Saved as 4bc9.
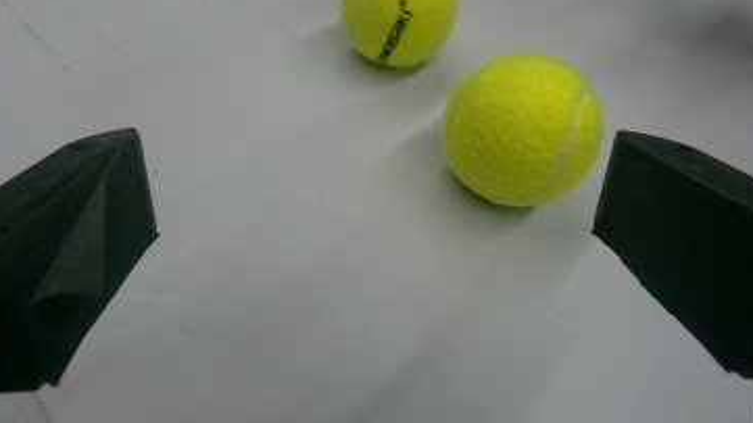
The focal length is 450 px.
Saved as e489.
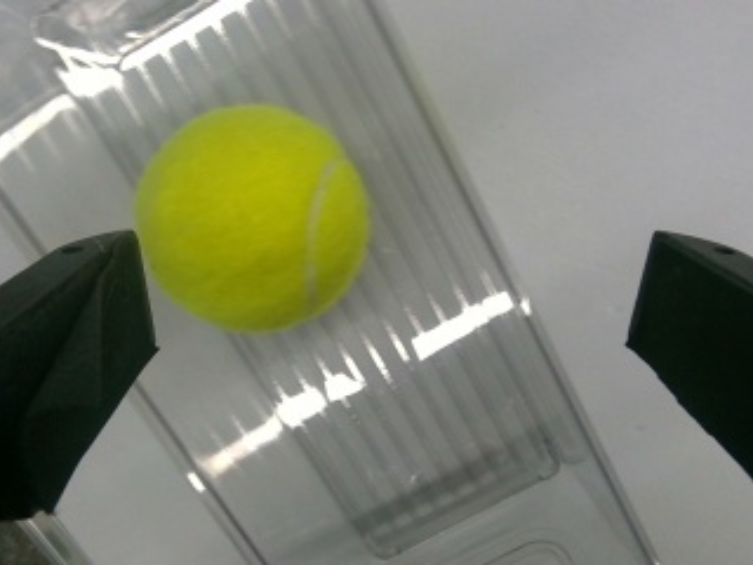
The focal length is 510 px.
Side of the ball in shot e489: left.
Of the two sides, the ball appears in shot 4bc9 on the right.
